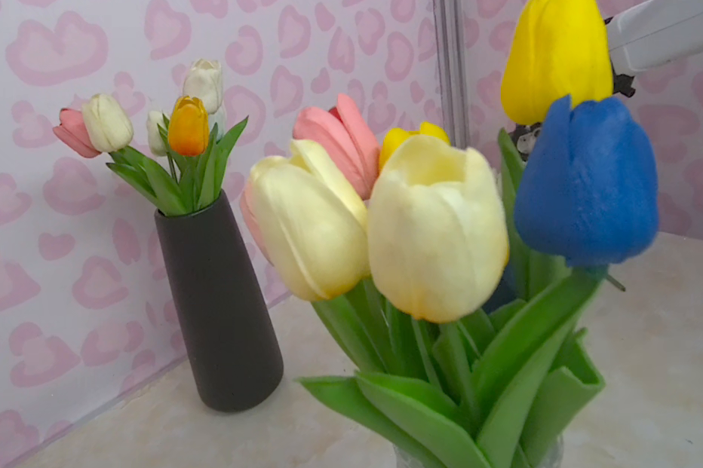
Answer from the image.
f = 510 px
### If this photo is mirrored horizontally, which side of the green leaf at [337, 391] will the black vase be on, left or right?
Right.

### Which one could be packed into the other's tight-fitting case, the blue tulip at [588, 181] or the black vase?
The blue tulip.

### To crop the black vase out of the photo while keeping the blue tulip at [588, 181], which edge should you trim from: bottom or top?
Bottom.

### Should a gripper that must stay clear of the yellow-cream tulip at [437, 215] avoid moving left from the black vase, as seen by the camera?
No.

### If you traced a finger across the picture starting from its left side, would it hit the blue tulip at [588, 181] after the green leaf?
Yes.

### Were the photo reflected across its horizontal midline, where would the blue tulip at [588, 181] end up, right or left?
Right.

